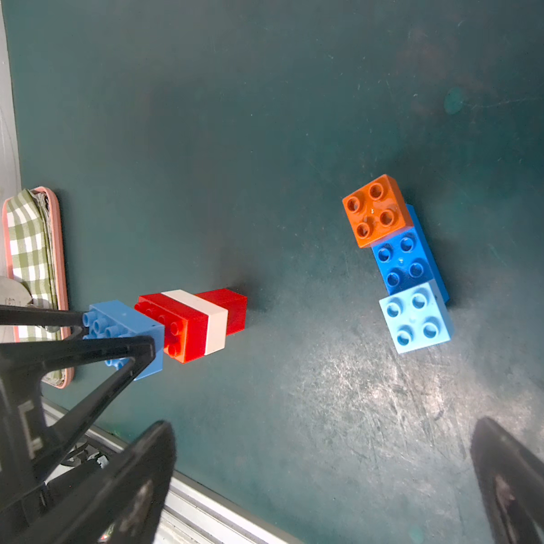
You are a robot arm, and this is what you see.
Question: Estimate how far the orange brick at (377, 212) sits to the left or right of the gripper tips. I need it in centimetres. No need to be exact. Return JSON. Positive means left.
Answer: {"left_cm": -4}

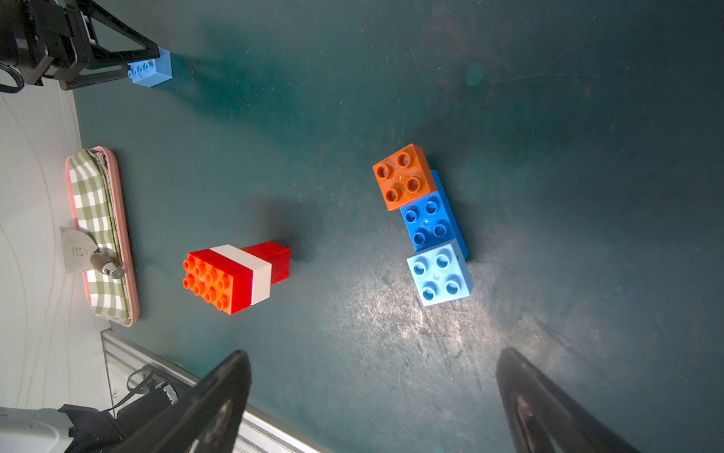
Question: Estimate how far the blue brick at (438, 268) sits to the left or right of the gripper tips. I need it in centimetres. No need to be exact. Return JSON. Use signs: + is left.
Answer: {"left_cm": -5}

